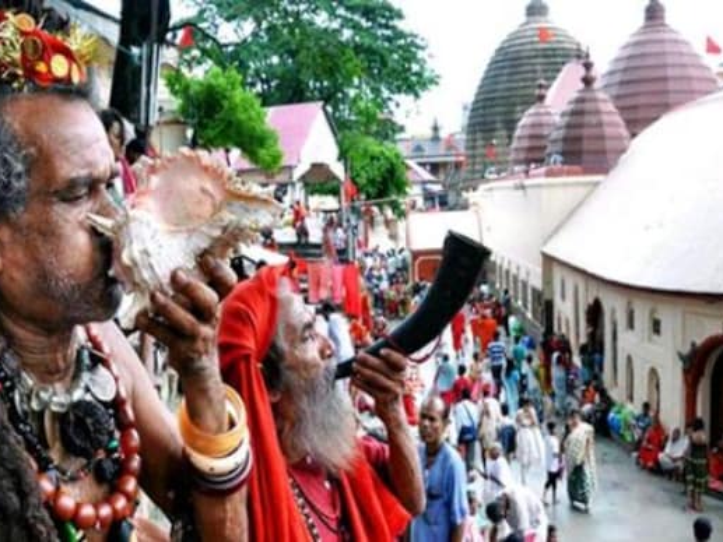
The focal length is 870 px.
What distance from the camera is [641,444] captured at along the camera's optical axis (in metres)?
14.1

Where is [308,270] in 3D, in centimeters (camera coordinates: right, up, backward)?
(-85, 1, -1380)

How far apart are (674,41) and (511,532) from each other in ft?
77.5

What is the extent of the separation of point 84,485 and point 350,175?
29.1m

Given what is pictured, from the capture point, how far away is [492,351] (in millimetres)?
15350

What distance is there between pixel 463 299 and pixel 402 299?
21.9m

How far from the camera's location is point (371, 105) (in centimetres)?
2943

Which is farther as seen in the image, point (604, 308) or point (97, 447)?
point (604, 308)

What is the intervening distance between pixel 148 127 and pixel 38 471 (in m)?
3.67

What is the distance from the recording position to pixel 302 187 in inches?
1047

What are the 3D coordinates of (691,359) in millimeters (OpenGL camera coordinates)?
(5186, -1396, -13720)

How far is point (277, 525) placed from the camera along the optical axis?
2298mm

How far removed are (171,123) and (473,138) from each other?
28.4 m

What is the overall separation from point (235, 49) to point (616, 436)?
670 inches

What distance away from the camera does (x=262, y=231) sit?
162 cm

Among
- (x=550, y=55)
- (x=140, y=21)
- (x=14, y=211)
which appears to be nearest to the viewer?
(x=14, y=211)

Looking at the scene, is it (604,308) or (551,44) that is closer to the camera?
(604,308)

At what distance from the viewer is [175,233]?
1.52 m

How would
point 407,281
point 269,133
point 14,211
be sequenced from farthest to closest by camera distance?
point 407,281
point 269,133
point 14,211

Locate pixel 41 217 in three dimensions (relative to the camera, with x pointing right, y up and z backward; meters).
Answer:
(-0.56, 0.09, -1.51)

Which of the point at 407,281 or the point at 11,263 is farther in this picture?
the point at 407,281

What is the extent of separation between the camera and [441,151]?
239 feet

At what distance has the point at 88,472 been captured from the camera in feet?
5.42
